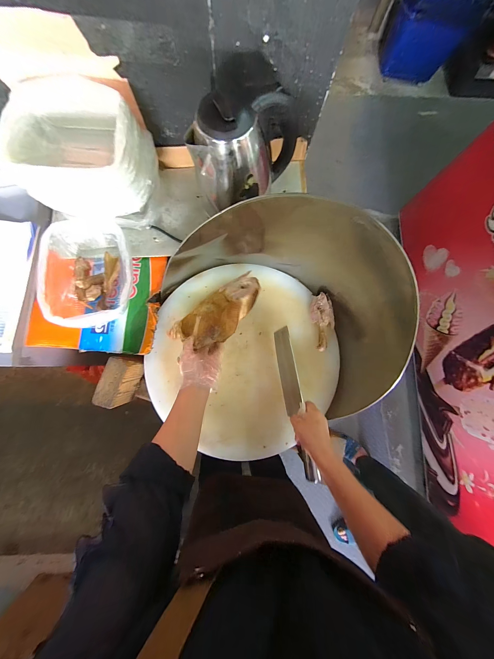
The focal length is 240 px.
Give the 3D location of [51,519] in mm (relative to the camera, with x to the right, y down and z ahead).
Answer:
(-950, 922, 1150)

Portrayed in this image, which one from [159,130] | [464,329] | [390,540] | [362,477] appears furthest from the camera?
[362,477]

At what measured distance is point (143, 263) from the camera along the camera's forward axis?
580mm

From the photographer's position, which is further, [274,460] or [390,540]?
[274,460]

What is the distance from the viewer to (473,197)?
38.73 inches

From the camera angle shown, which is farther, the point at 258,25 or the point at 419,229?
the point at 419,229

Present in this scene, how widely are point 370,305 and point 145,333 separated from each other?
21.58 inches

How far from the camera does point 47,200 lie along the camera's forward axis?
1.643 feet

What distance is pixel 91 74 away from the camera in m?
0.425

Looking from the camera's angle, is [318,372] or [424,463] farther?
[424,463]

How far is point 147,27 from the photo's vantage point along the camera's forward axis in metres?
0.373

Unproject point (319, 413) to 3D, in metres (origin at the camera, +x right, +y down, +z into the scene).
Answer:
(0.142, 0.166, 0.467)

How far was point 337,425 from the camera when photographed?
1.334 metres

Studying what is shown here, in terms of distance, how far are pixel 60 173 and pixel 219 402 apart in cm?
58.0

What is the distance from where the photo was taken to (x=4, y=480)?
1141 mm

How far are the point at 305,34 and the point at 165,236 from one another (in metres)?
0.438

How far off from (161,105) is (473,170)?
1.246 meters

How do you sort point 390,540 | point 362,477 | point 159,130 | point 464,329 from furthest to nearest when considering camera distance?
1. point 362,477
2. point 464,329
3. point 159,130
4. point 390,540

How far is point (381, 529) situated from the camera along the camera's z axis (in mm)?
336

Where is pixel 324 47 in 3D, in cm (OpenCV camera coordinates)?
(13.4, -48.5, 40.8)

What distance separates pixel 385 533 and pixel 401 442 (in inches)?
52.97

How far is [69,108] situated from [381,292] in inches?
31.06

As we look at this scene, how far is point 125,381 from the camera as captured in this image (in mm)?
517
